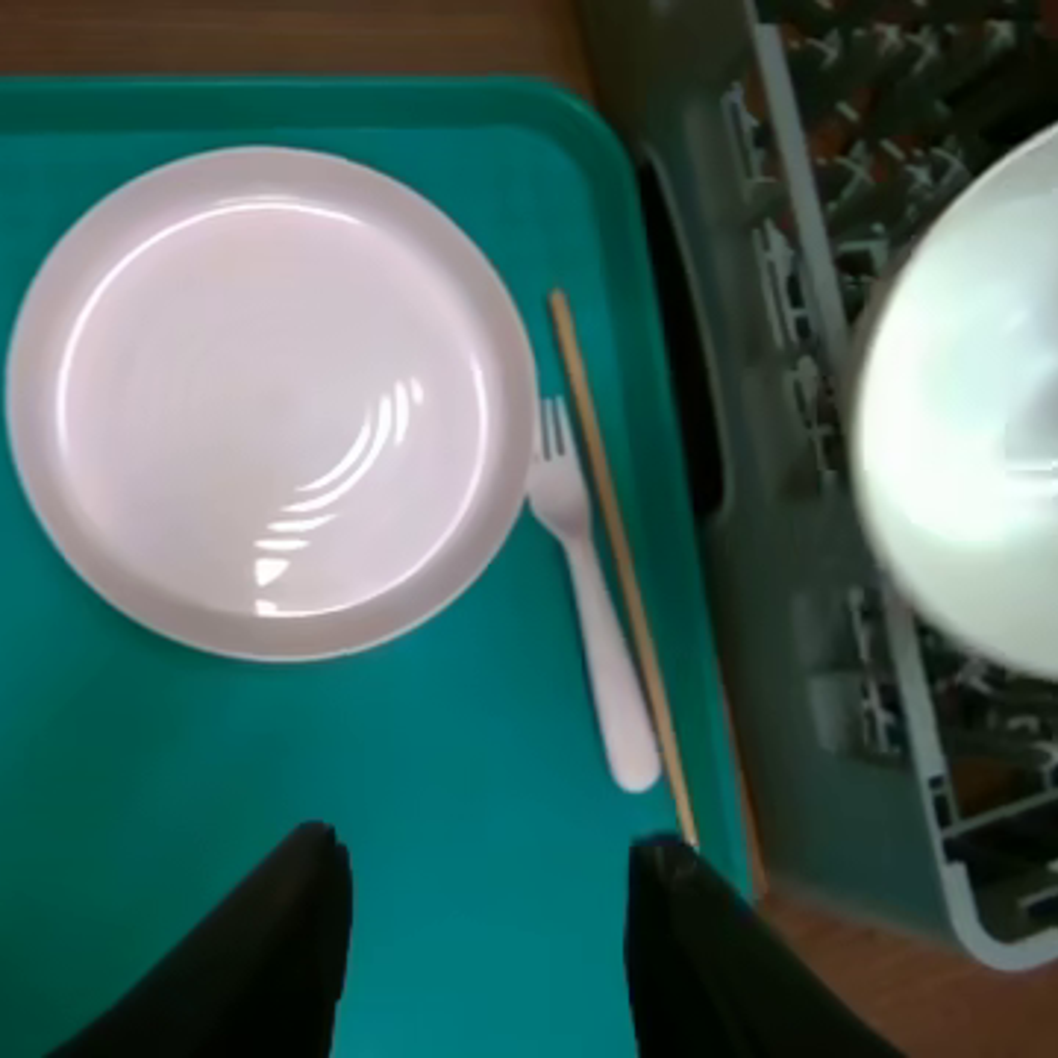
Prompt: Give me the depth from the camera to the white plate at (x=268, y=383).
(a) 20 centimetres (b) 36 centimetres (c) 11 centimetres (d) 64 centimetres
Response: b

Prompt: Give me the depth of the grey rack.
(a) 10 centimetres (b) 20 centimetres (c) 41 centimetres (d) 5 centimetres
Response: c

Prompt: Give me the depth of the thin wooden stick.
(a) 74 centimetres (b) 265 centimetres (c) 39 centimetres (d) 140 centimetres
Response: c

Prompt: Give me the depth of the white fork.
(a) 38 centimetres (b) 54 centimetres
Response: a

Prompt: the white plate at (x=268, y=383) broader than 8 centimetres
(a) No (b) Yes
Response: b

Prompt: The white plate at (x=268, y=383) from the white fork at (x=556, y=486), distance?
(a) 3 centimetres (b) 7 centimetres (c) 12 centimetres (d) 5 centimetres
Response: c

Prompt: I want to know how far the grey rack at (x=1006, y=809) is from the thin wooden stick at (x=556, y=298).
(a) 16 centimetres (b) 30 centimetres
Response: b

